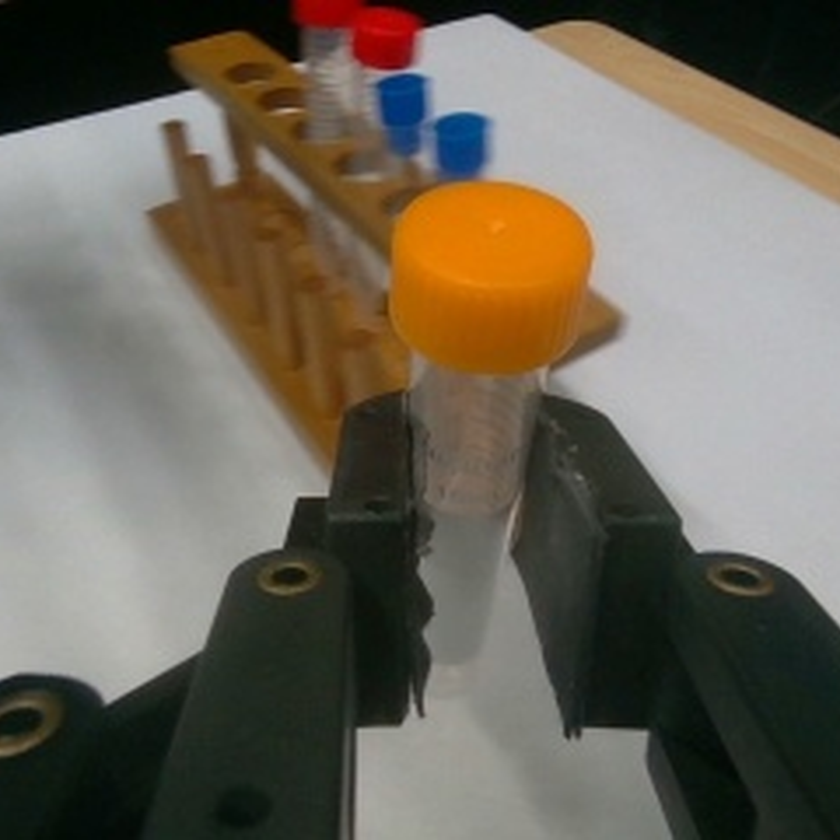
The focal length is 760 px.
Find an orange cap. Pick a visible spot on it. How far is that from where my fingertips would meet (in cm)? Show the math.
Where the fingertips would meet: at (454, 463), depth ≈ 11.2 cm
Orange cap: at (491, 246), depth ≈ 6.3 cm
Forward = object depth − fingertip depth = 6.3 − 11.2 = -4.9 cm
Right of the fingertips ≈ -0.1 cm
Down from the fingertips ≈ -2.1 cm
Total distance = √(forward² + right² + down²) = √((-4.9)² + (-0.1)² + (-2.1)²) = 5.3 cm
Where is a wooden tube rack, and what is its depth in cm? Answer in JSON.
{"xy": [316, 334], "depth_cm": 24.7}
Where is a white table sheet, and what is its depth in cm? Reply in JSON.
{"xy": [15, 467], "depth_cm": 28.1}
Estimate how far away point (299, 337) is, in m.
0.284
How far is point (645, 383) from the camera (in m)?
0.305
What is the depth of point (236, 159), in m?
0.357
